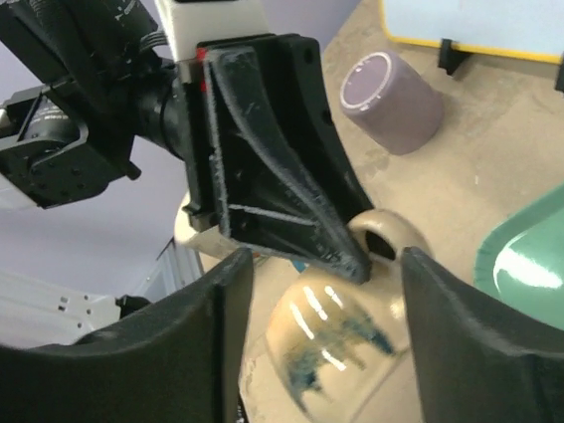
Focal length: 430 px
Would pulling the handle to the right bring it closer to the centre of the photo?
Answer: no
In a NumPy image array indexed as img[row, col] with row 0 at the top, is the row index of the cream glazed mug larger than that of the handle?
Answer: yes
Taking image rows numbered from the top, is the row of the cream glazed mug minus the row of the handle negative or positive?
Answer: positive
